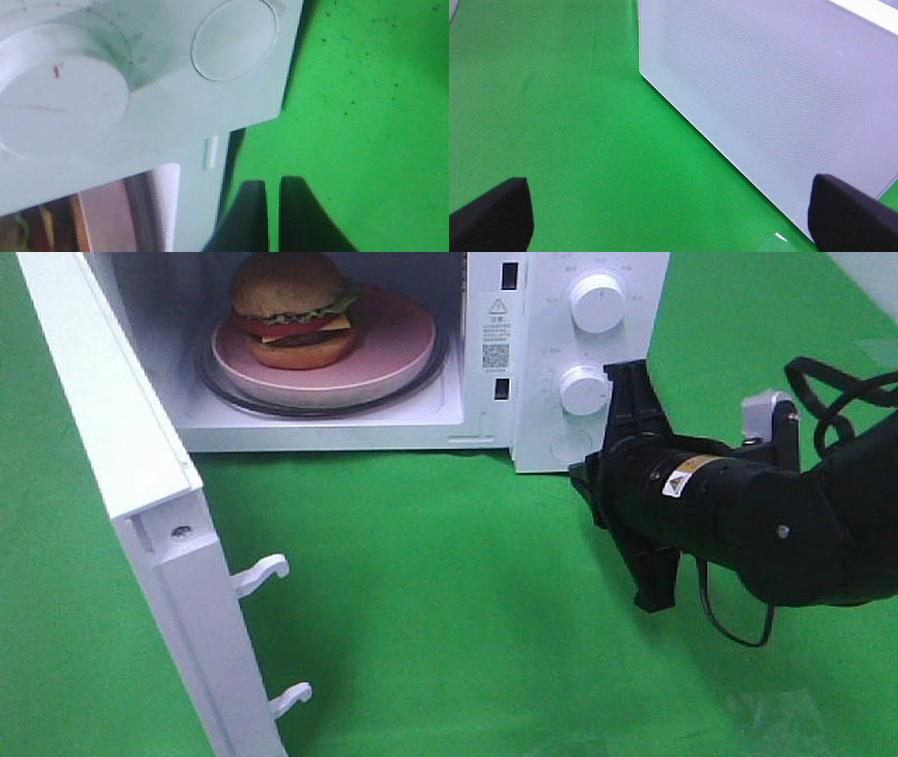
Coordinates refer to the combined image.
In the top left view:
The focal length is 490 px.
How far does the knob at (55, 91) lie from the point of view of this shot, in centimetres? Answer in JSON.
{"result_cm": 12.8}
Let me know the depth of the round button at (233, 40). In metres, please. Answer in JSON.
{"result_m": 0.169}
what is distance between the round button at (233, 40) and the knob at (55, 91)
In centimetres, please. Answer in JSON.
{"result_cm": 6.2}
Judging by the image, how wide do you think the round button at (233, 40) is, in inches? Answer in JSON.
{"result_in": 1.3}
